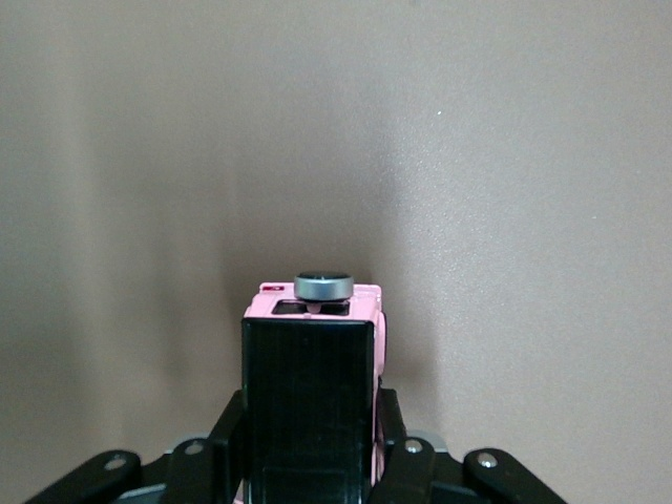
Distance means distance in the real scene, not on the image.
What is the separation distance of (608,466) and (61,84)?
0.965 feet

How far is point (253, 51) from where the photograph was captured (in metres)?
0.173

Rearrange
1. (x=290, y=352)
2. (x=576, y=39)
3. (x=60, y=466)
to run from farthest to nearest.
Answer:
1. (x=60, y=466)
2. (x=576, y=39)
3. (x=290, y=352)

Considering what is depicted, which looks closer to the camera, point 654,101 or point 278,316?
point 278,316

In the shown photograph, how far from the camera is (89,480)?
10.0 cm

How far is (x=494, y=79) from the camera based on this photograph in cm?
16.9

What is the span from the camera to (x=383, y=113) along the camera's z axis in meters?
0.172

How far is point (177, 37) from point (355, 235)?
115 mm

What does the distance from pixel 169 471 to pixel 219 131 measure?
0.132 metres

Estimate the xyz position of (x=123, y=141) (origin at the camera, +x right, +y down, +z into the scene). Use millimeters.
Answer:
(-95, -51, 178)

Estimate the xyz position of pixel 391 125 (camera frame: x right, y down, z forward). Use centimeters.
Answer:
(2.2, -5.6, 17.2)

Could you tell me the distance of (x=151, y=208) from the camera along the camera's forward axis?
17.9 cm

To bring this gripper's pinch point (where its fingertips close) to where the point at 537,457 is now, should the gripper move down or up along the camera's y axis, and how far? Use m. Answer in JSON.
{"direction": "down", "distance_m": 0.027}

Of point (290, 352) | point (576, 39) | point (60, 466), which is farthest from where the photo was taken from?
point (60, 466)

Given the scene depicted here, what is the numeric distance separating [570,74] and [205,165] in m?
0.159

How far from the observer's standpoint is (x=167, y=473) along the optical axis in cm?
11.1

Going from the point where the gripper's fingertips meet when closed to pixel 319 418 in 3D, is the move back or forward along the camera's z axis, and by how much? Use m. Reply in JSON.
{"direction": "back", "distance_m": 0.042}

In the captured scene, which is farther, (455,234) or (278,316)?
(455,234)

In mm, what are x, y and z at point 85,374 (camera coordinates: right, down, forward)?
(-117, 54, 186)

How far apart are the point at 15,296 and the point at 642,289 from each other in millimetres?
278

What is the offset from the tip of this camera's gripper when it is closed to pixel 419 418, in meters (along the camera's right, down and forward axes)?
(0.046, 0.010, 0.016)

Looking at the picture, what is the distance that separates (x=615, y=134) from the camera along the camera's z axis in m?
0.168

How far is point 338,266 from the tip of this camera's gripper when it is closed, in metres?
0.060

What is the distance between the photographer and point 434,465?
109 millimetres

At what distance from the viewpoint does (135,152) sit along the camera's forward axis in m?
0.178

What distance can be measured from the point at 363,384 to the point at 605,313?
4.71 inches

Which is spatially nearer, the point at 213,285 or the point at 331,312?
the point at 331,312
